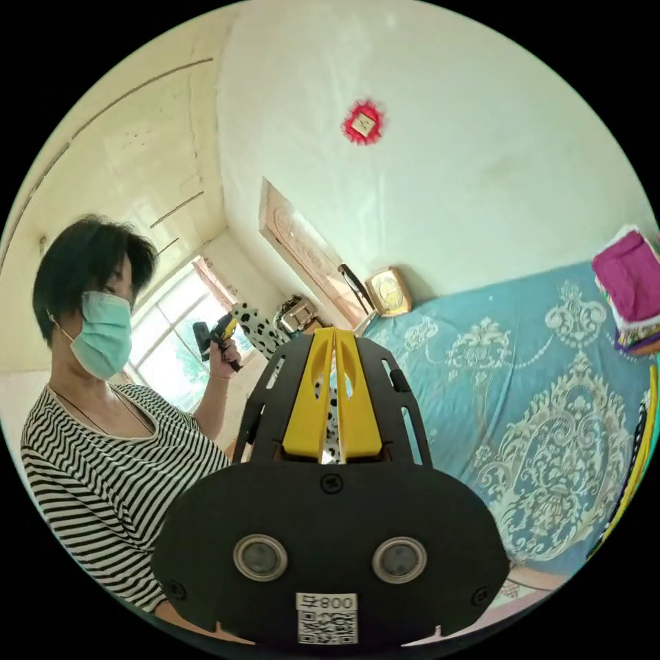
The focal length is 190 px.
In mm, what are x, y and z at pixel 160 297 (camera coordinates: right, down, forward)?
(-3481, -756, 2933)

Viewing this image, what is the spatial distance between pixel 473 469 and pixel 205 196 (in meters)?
3.695

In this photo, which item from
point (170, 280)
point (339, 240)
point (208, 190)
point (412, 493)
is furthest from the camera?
point (170, 280)

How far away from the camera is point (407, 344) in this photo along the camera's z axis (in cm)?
101.4

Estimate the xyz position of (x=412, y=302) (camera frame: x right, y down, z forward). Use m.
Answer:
(0.592, -0.237, 1.320)

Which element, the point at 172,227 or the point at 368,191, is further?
the point at 172,227

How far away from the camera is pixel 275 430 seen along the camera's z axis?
2.47 inches

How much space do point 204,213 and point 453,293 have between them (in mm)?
3580

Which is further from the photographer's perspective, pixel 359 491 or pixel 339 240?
pixel 339 240

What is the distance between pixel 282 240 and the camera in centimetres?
232.3

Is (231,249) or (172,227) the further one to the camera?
(231,249)

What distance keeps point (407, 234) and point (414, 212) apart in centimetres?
15.9

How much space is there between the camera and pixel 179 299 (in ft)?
10.189

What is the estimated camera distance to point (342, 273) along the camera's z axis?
1782 millimetres

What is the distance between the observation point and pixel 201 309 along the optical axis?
325.0 centimetres

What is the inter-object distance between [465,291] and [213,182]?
3296 mm

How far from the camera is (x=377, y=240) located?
1204mm

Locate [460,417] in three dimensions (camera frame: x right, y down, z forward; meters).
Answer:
(0.375, 0.241, 0.453)

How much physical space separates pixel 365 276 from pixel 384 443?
5.313 feet

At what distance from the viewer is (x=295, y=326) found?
2755 millimetres

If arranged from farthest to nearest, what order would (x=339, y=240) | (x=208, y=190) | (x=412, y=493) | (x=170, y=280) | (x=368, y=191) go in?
1. (x=170, y=280)
2. (x=208, y=190)
3. (x=339, y=240)
4. (x=368, y=191)
5. (x=412, y=493)

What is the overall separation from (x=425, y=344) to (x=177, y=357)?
413.4 cm

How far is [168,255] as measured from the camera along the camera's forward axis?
2.439 meters
